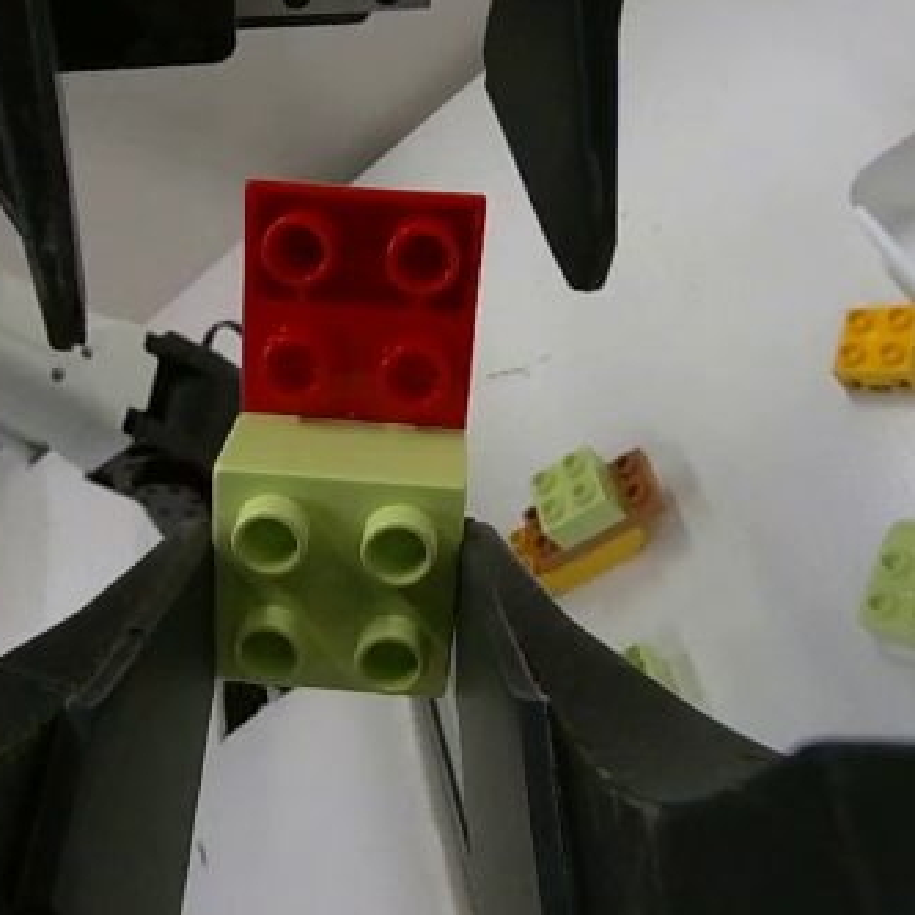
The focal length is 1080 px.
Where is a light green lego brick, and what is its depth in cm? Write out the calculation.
Location: (339, 515)
Opposite edges: (324, 685), (345, 422)
Size in pixels = sqrt((345 - 324)^2 + (685 - 422)^2) = 264 px
True size ≈ 3.4 cm
Depth = focal length * true size / size in pixels = 1080 * 3.4 / 264 = 13.9 cm
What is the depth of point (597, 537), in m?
0.472
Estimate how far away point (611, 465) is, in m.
0.483
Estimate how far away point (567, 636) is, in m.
0.099
